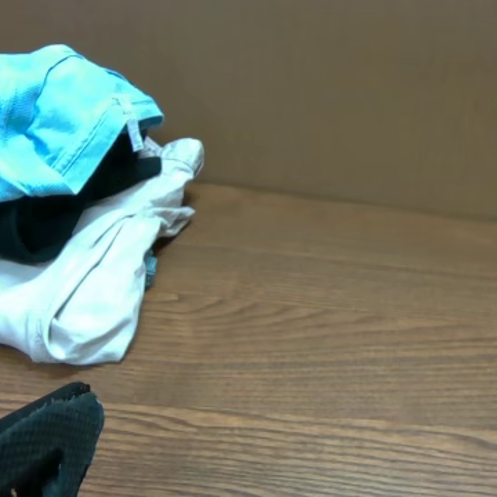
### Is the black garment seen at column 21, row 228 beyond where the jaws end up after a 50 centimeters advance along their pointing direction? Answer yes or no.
no

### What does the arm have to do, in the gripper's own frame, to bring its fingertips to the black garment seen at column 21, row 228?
left: 20.3 centimeters, down: 5.1 centimeters and forward: 21.4 centimeters

